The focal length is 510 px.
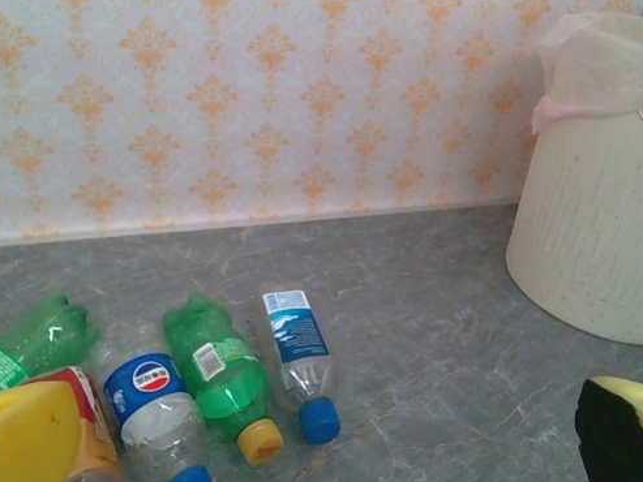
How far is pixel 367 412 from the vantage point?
0.455 meters

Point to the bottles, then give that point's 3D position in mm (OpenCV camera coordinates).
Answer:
(218,366), at (-80, 97, 402)

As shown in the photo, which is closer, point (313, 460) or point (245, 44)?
point (313, 460)

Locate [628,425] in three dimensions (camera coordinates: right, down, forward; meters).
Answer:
(0.047, 0.028, 0.080)

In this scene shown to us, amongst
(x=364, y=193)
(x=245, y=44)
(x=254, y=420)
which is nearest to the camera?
(x=254, y=420)

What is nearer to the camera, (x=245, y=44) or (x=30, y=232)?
(x=245, y=44)

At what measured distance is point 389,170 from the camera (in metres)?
0.753

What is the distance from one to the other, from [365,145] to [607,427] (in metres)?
0.653

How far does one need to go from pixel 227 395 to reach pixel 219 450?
4.9cm

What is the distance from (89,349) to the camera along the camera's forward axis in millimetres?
430

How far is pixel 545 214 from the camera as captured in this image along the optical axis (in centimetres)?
56.4

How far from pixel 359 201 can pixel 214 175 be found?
0.726 ft

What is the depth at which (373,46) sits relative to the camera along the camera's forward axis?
0.640 metres

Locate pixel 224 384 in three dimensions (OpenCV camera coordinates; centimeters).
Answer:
(-7.4, 11.0, 39.7)

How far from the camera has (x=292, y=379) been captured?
0.418m

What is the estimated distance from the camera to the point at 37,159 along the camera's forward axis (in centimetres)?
58.6

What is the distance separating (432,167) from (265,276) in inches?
13.10

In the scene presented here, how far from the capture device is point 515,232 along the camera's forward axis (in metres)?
0.637
